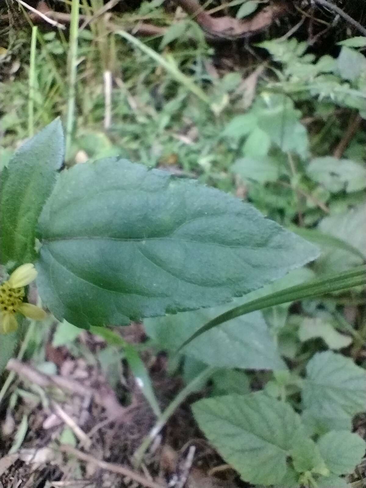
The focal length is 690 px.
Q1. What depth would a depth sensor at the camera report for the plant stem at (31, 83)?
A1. 49.4 centimetres

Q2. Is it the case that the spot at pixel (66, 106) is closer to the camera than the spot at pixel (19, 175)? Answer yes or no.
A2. no

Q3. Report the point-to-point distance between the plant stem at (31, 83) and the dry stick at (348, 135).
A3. 25.3 centimetres

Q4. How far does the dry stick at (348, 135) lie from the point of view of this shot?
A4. 56.4 centimetres

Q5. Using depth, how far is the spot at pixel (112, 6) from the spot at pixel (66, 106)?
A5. 9.1 centimetres

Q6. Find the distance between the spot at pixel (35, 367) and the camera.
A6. 53.9 centimetres

